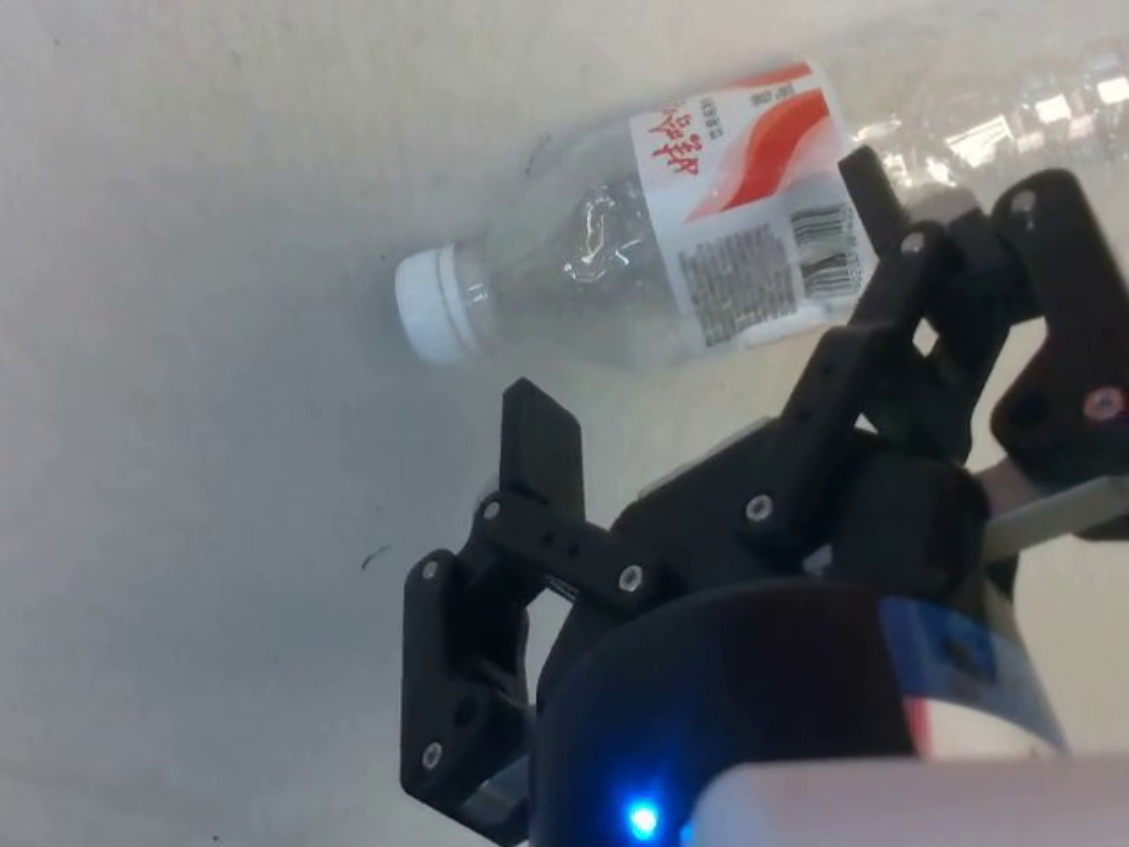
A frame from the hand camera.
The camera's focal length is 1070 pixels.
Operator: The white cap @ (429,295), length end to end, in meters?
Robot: 0.03
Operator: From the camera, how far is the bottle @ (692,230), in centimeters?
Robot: 25
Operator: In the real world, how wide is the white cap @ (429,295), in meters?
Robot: 0.02
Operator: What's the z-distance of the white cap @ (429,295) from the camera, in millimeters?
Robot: 284
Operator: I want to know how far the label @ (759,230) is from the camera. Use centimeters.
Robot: 25
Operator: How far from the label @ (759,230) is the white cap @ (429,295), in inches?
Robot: 3
